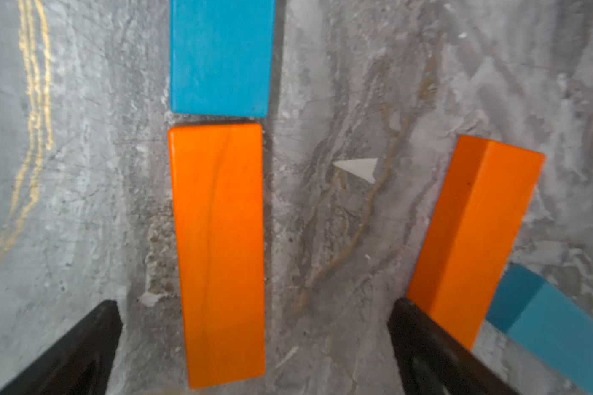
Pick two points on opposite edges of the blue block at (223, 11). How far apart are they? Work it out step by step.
True size ≈ 2.9 cm
Edges: (171, 10), (274, 12)
Size in pixels = sqrt((274 - 171)^2 + (12 - 10)^2) = 103 px
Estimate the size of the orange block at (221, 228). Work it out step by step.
True size ≈ 8.8 cm
Edges: (214, 125), (232, 381)
Size in pixels = sqrt((232 - 214)^2 + (381 - 125)^2) = 257 px
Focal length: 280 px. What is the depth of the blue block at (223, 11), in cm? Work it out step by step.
Distance = focal length * true size / size in pixels = 280 * 2.9 / 103 = 7.9 cm
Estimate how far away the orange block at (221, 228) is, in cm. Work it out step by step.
Distance = focal length * true size / size in pixels = 280 * 8.8 / 257 = 9.6 cm
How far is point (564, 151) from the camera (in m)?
0.13
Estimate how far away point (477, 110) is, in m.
0.12
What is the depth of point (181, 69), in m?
0.08
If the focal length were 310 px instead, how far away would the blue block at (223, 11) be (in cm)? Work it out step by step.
Distance = focal length * true size / size in pixels = 310 * 2.9 / 103 = 8.7 cm
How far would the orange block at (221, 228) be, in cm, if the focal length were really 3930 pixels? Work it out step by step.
Distance = focal length * true size / size in pixels = 3930 * 8.8 / 257 = 134.6 cm
